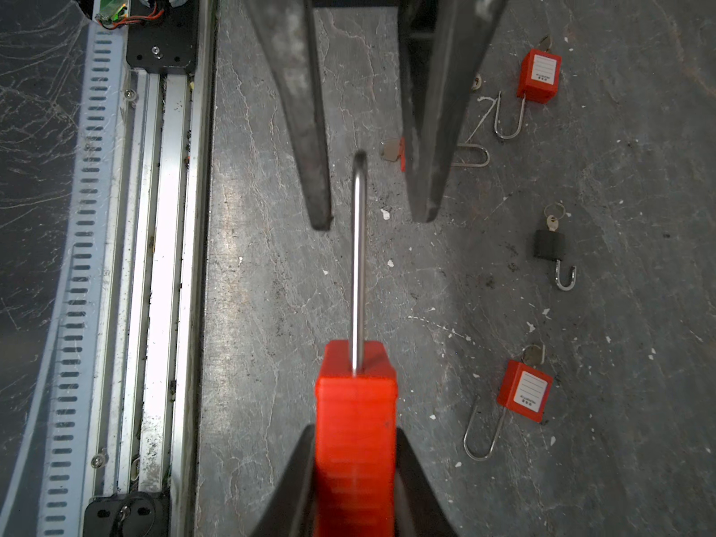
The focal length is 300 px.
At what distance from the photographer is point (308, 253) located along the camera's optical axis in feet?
1.07

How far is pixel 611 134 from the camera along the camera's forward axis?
375mm

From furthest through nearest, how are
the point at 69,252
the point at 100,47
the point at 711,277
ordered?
the point at 711,277, the point at 100,47, the point at 69,252

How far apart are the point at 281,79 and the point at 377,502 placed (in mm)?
97

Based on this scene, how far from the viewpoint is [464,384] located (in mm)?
323

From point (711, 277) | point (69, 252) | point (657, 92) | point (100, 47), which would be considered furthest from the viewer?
point (657, 92)

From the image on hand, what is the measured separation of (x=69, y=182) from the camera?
12.28 inches

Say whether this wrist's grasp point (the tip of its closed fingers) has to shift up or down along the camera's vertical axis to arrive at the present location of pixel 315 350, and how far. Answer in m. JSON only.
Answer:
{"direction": "down", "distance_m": 0.029}

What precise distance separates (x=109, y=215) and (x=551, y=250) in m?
0.47

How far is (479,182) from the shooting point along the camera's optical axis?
353 mm

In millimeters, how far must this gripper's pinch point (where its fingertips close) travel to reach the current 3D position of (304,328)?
228

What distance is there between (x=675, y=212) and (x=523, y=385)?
0.924ft

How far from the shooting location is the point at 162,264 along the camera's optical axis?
0.31m

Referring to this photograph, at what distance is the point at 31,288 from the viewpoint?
29.6 cm

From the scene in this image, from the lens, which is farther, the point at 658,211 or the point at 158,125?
the point at 658,211

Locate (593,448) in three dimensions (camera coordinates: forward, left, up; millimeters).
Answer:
(326, -252, -180)

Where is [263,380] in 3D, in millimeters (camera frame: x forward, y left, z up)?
(306, 96, -106)

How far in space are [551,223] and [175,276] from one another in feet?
1.37

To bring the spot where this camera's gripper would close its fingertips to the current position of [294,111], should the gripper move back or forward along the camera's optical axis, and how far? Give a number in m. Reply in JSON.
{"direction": "back", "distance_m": 0.021}

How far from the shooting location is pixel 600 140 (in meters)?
0.37

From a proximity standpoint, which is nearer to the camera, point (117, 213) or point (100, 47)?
point (117, 213)

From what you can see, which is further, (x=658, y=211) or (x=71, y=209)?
(x=658, y=211)

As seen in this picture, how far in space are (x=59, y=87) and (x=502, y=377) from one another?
0.56 m

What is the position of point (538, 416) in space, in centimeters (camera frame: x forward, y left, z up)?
(30.5, -18.1, -14.0)

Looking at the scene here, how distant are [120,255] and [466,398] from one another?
386 mm

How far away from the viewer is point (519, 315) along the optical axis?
0.34 meters

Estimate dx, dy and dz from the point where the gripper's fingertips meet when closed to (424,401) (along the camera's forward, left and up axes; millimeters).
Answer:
(223, -71, -80)
